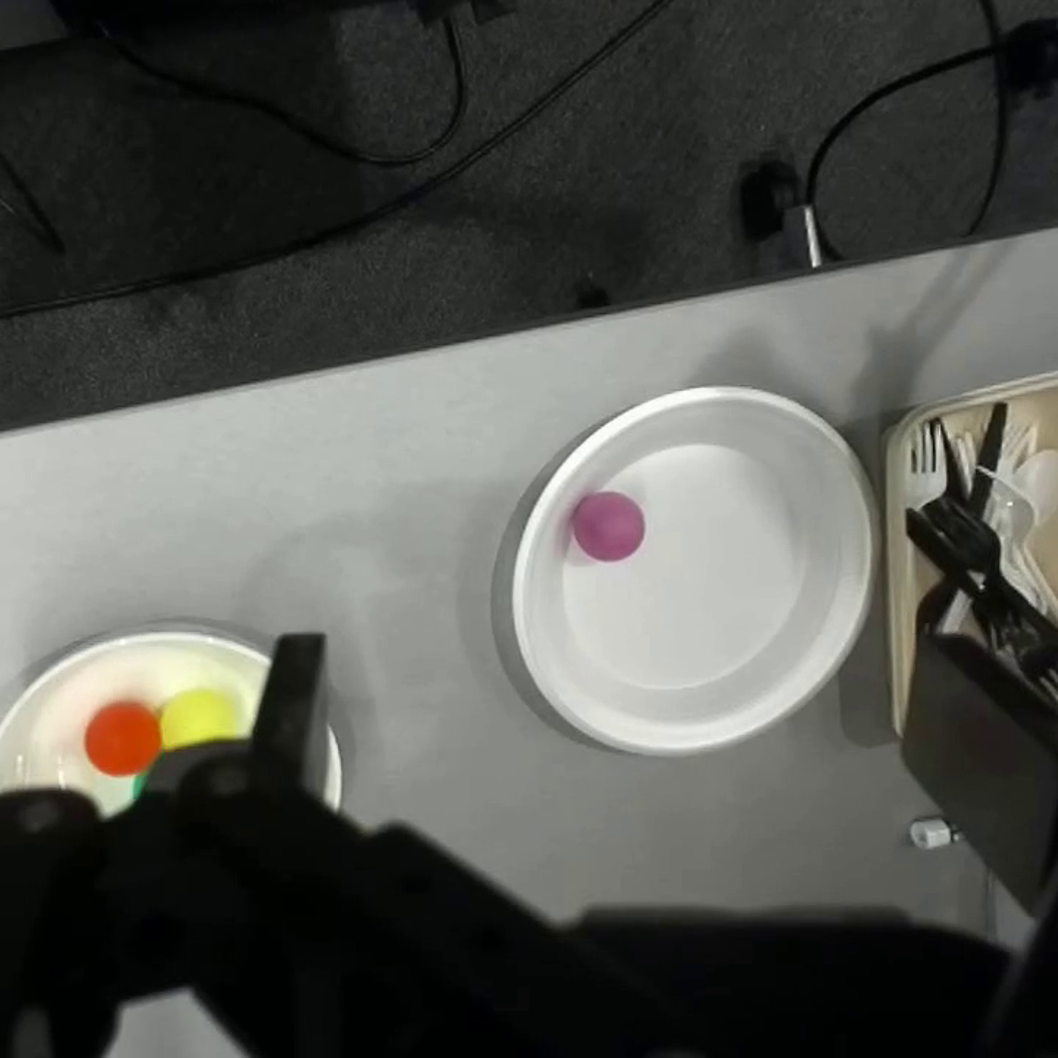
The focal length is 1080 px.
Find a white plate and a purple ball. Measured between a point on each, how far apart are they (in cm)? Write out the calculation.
White plate: pixel (684, 641), depth: about 65.8 cm
Purple ball: pixel (606, 523), depth: about 59.2 cm
Gap in the image plane: about 9.3 cm
Depth gap = 65.8 - 59.2 = 6.6 cm
Total distance = sqrt(gap in the image plane^2 + depth gap^2) = sqrt(9.3^2 + 6.6^2) = 11.4 cm
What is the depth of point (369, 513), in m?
0.594
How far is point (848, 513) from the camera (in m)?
0.638
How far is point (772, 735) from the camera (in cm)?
69.8
